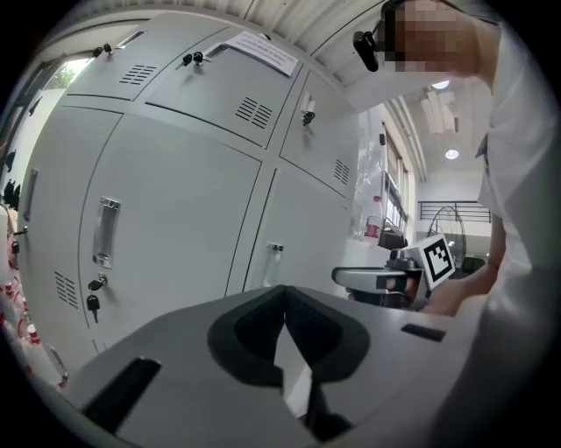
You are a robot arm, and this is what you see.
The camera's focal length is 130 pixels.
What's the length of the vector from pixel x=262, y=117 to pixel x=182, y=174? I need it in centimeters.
They're about 19.8 centimeters apart.
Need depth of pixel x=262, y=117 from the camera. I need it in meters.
Looks like 0.237 meters.
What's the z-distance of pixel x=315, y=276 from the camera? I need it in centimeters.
Estimated at 33.0 centimeters.
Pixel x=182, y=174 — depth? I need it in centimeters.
About 17.5 centimeters.
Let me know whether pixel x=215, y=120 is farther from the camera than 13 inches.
no
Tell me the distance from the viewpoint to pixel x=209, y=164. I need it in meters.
Depth: 0.195 meters.
